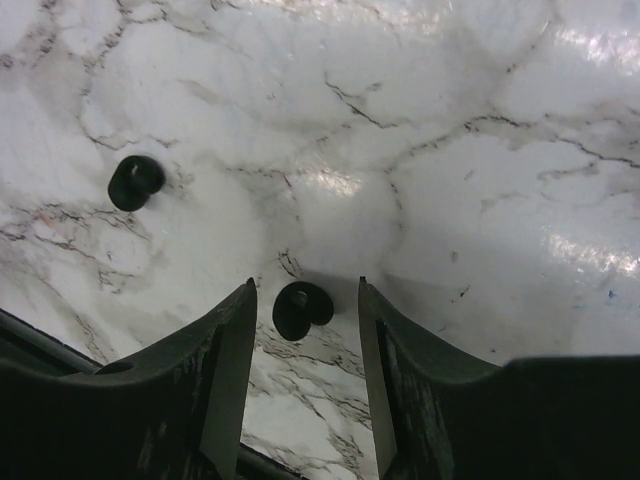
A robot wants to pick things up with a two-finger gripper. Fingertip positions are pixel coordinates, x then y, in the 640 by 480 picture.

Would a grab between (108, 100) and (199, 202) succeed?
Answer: No

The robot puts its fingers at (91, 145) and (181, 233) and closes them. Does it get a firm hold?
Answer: Yes

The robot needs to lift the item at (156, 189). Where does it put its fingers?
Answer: [[105, 210], [188, 147]]

